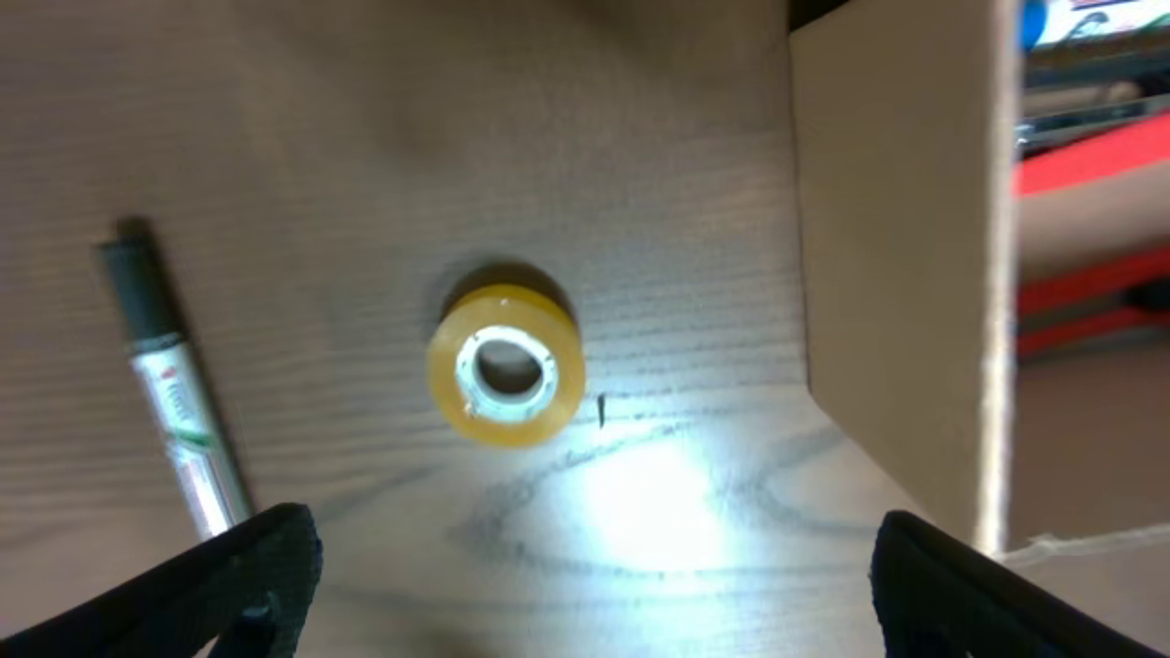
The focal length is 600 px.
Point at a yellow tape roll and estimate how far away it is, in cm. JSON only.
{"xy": [501, 313], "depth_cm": 19.7}
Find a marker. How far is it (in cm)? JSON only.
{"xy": [159, 355], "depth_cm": 20.0}
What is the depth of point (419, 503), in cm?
23.7
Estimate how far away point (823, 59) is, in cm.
16.9
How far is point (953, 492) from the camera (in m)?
0.140
